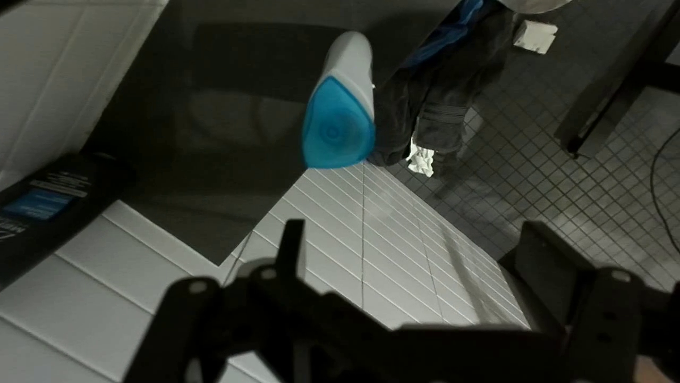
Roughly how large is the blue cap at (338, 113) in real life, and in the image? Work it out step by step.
True span ≈ 4.4 cm
Edges: (338, 81), (338, 167)
Apparent span = 167 - 81 = 86 px
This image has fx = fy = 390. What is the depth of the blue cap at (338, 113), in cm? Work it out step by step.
Distance from the camera = focal length * true span / apparent span = 390 * 4.4 / 86 = 20.0 cm
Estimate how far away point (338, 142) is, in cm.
20.5
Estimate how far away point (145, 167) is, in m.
0.45
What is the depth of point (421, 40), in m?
0.37
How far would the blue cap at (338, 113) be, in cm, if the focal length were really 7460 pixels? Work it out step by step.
Distance from the camera = focal length * true span / apparent span = 7460 * 4.4 / 86 = 381.7 cm
